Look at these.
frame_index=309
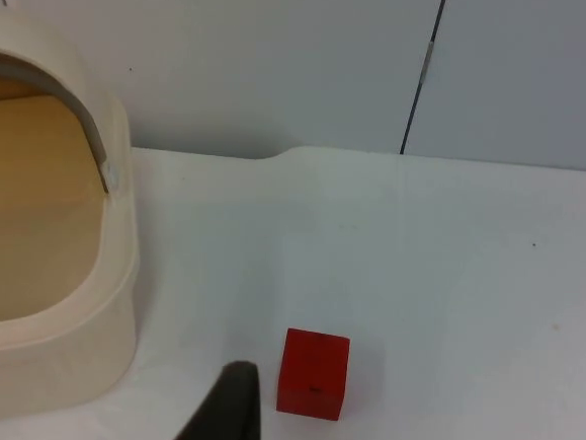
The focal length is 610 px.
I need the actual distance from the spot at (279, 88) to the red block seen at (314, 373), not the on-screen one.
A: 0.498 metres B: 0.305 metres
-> B: 0.305 metres
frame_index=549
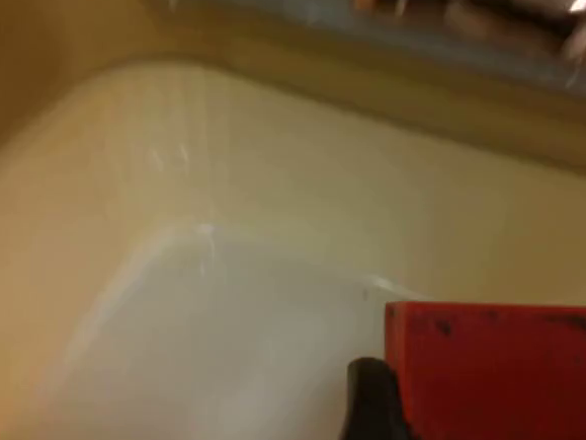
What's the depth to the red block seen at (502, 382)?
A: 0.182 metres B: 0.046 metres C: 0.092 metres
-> C: 0.092 metres
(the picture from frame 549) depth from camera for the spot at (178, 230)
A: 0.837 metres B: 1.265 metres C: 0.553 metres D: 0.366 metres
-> D: 0.366 metres
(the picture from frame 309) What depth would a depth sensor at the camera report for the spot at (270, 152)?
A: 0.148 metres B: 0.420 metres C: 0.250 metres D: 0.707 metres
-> D: 0.707 metres
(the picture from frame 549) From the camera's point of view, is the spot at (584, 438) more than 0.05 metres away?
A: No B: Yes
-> B: Yes
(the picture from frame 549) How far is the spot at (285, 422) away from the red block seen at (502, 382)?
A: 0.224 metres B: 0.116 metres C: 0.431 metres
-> A: 0.224 metres
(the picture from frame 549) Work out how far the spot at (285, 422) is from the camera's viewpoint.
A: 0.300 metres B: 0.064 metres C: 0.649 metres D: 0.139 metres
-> A: 0.300 metres
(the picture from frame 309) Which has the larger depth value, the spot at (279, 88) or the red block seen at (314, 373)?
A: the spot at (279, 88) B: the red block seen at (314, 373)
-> A: the spot at (279, 88)
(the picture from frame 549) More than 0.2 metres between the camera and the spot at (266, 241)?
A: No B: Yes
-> B: Yes
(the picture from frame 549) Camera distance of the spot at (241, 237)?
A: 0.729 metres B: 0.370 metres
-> B: 0.370 metres
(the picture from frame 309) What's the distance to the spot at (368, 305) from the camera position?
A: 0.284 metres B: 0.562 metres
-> B: 0.562 metres
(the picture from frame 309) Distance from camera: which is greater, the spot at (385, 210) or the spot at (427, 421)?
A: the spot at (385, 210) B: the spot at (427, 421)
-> A: the spot at (385, 210)
